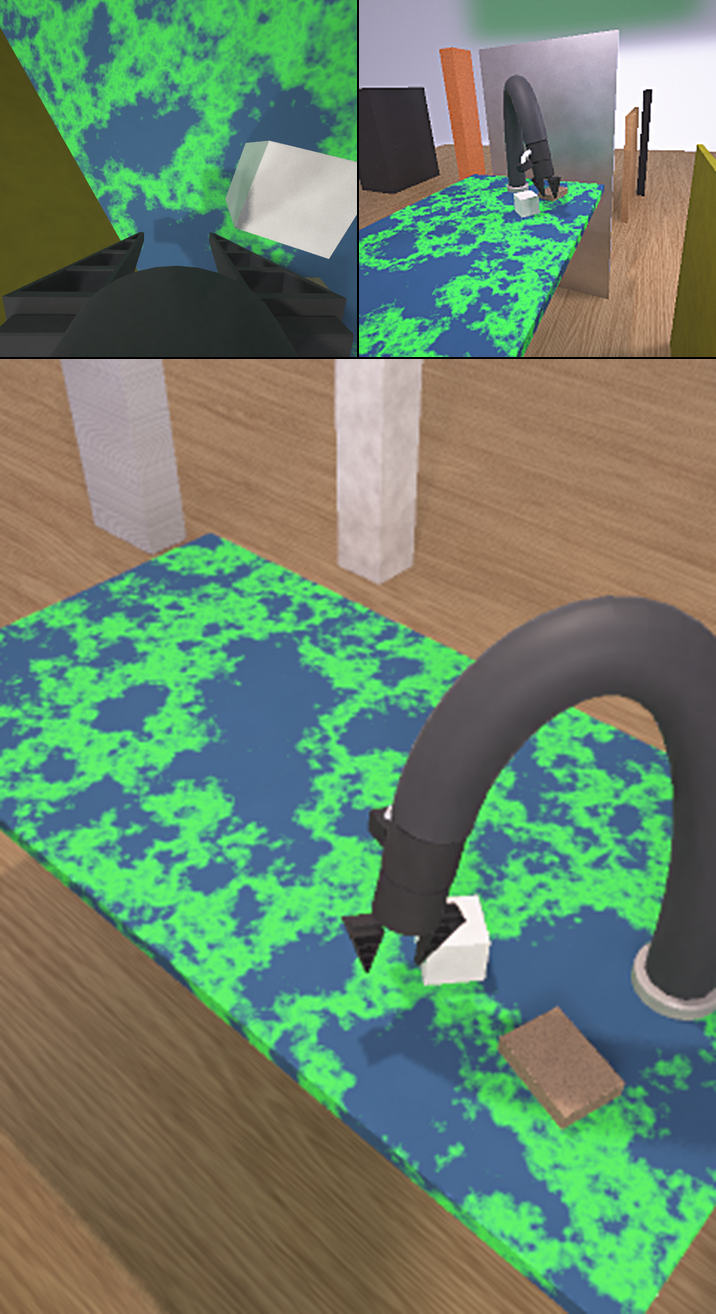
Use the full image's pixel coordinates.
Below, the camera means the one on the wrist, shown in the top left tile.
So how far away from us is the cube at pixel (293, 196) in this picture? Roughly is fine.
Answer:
9 cm
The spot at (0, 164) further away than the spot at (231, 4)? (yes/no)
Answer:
Yes
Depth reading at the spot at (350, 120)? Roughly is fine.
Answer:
13 cm
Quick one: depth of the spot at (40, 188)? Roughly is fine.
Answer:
43 cm
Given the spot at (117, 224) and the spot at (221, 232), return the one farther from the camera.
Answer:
The spot at (117, 224)
